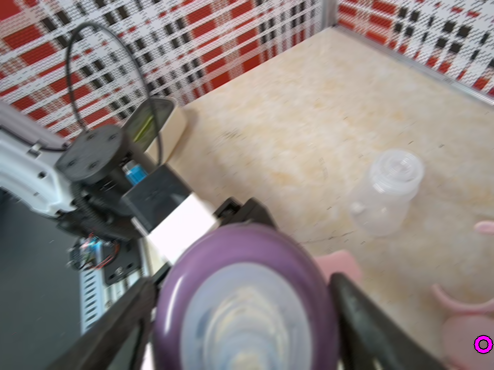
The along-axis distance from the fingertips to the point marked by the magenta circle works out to 76 millimeters.
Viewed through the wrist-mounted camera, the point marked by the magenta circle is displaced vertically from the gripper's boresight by 181 millimeters down.
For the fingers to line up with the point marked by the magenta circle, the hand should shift 265 millimeters right.
